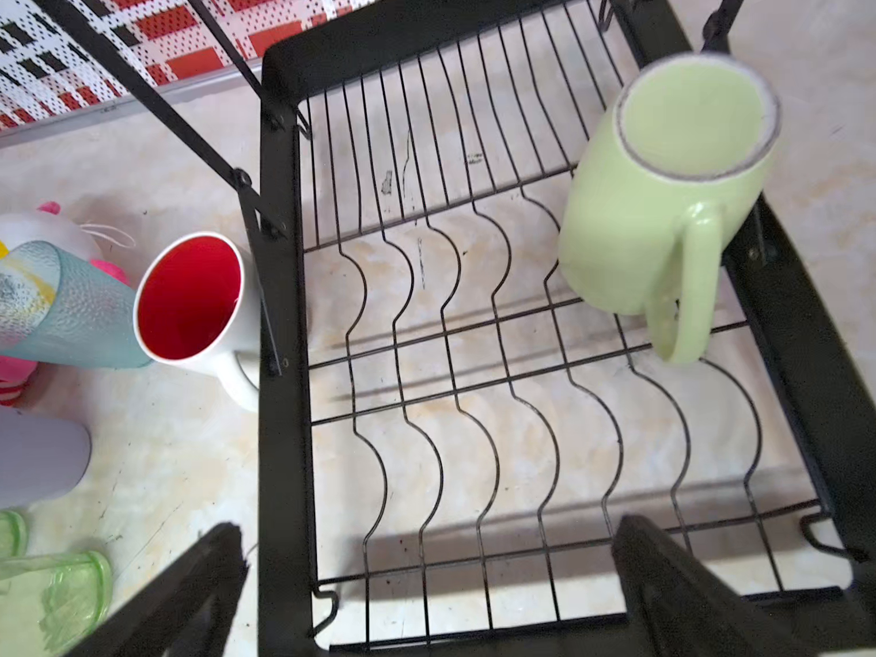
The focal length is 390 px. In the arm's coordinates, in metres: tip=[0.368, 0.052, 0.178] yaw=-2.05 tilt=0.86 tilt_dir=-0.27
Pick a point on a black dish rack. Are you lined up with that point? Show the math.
Black dish rack: pixel (827, 353)
Where the gripper would land, going straight down: (488, 521)
Gap right in the image: about 0.163 m
Gap up in the image: about 0.071 m
Image right, in the arm's axes = (cos(yaw), sin(yaw)) = (cos(-2.05), sin(-2.05)) = (-0.461, -0.887)
Image up, in the arm's axes = (-sin(yaw), cos(yaw)) = (0.887, -0.461)
Move = gap right * image right + gap up * image up = 0.163 * (-0.461, -0.887) + 0.071 * (0.887, -0.461) = (-0.012, -0.177) m
New position = tip + move = (0.368, 0.052) + (-0.012, -0.177) = (0.356, -0.125) m
Length of the move = sqrt((-0.012)^2 + (-0.177)^2) = 0.177 m
Lined up (within 0.02 m)? 0.177 >= 0.02, so no
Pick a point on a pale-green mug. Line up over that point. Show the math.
Pale-green mug: pixel (666, 192)
Where the gripper would land, going straight down: (488, 521)
Gap right in the image: about 0.086 m
Gap up in the image: about 0.117 m
Image right, in the arm's axes = (cos(yaw), sin(yaw)) = (cos(-2.05), sin(-2.05)) = (-0.461, -0.887)
Image up, in the arm's axes = (-sin(yaw), cos(yaw)) = (0.887, -0.461)
Move = gap right * image right + gap up * image up = 0.086 * (-0.461, -0.887) + 0.117 * (0.887, -0.461) = (0.064, -0.130) m
New position = tip + move = (0.368, 0.052) + (0.064, -0.130) = (0.432, -0.078) m
Length of the move = sqrt(0.064^2 + (-0.130)^2) = 0.145 m
Lined up already (within 0.02 m)? 0.145 >= 0.02, so no
